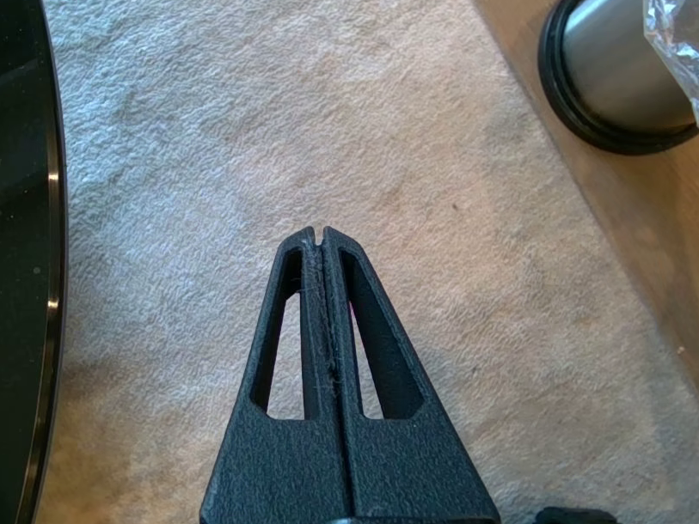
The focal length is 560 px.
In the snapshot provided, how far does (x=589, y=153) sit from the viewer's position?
0.729 metres

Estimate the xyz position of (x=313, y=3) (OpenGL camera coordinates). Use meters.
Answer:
(-0.046, 0.311, -0.689)

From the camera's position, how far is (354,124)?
2.236 feet

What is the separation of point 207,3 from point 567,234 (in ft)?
1.673

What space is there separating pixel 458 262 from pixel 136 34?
0.468 meters

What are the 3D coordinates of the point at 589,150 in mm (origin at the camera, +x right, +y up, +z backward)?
(284, 133, -729)

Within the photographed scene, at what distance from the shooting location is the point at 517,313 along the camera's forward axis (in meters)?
0.690

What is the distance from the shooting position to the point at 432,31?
0.709m

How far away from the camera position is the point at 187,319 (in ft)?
2.051

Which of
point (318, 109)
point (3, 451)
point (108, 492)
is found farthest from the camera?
point (318, 109)

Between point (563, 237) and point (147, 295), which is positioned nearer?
point (147, 295)

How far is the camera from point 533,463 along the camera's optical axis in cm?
67.5

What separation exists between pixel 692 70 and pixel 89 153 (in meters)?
0.581

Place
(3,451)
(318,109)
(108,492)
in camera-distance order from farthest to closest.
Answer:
(318,109) > (108,492) > (3,451)

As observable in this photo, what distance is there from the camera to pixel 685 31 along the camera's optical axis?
469 mm

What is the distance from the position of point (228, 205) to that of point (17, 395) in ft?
1.550

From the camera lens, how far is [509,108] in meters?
0.715

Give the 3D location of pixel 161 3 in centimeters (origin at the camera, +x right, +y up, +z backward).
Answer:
(-22.7, 31.1, -65.9)

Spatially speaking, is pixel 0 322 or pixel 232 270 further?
pixel 232 270

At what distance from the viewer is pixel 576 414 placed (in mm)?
690

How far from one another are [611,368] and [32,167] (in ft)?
2.222

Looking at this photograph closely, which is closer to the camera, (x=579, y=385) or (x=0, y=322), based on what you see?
(x=0, y=322)

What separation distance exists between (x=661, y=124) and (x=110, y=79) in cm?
63.6
